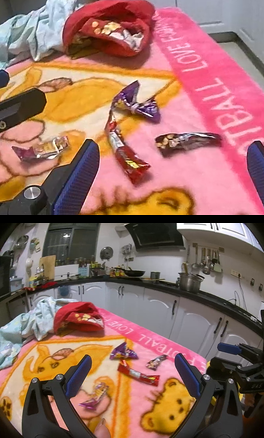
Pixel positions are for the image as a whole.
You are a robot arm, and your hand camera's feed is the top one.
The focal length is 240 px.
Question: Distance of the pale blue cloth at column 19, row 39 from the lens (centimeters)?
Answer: It's about 58.8 cm away.

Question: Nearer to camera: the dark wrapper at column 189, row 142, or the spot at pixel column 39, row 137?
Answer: That would be the dark wrapper at column 189, row 142.

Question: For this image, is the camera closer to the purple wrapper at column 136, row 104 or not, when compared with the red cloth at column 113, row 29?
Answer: Yes

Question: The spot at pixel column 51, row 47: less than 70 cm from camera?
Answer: Yes

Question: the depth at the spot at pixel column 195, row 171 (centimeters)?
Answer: 26.2 cm.

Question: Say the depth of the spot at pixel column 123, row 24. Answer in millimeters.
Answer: Maybe 487 mm.

